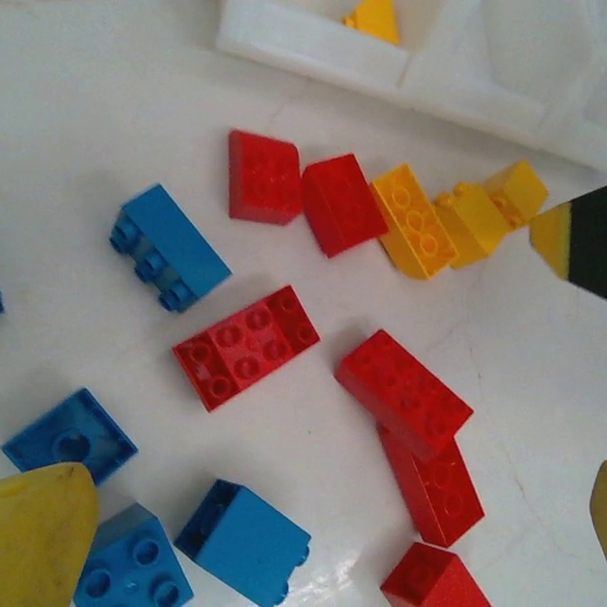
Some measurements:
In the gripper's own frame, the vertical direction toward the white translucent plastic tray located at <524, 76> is up.
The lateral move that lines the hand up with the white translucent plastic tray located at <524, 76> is 13.5 centimeters to the right.
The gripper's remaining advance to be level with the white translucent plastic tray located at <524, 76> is 33.0 centimeters.
